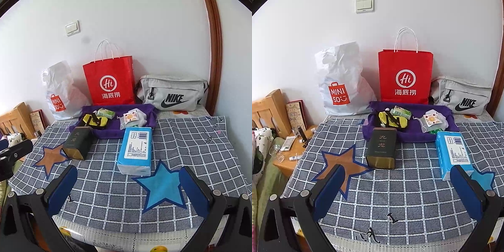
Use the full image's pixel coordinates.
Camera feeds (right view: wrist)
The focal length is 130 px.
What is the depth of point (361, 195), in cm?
30.3
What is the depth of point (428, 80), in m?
0.532
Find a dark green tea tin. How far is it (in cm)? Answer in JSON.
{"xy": [382, 148], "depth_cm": 35.6}
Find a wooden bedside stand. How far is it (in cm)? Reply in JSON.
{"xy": [292, 149], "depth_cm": 61.1}
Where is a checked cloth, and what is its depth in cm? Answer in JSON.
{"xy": [400, 189], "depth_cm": 32.4}
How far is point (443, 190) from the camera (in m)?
0.315
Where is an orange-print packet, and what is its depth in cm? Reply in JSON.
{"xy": [432, 120], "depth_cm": 50.5}
